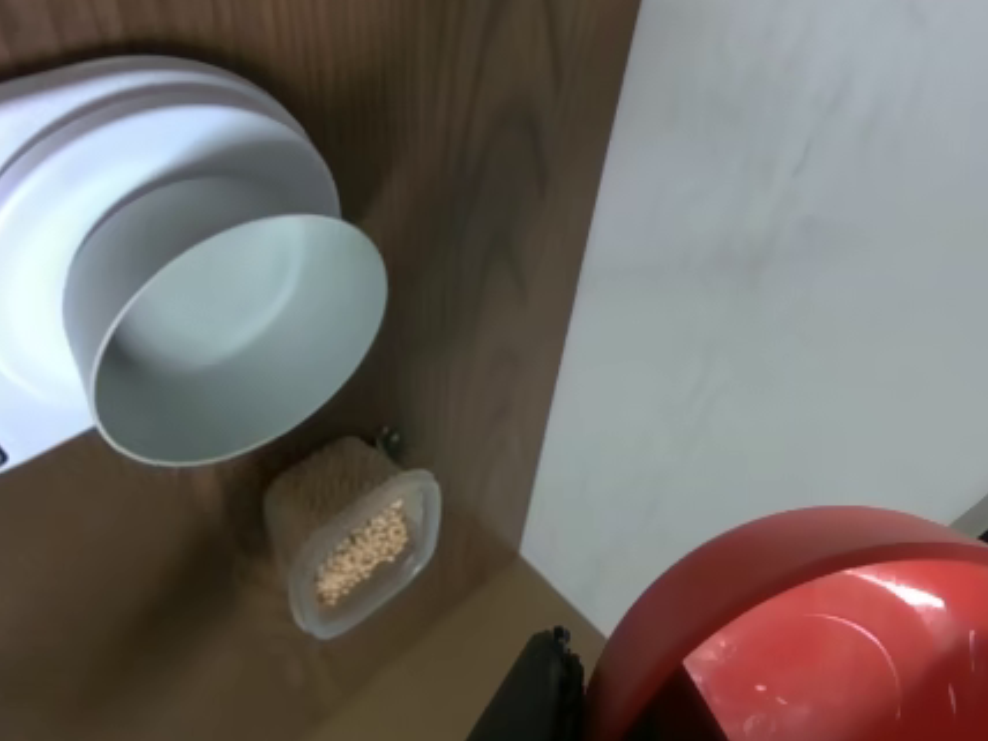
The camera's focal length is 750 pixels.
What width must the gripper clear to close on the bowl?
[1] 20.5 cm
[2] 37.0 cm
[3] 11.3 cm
3
